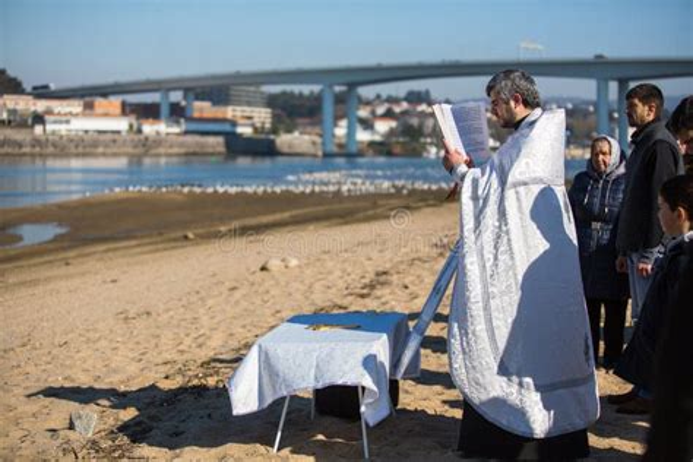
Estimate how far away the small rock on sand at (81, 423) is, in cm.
459.8
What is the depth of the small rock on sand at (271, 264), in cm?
1012.5
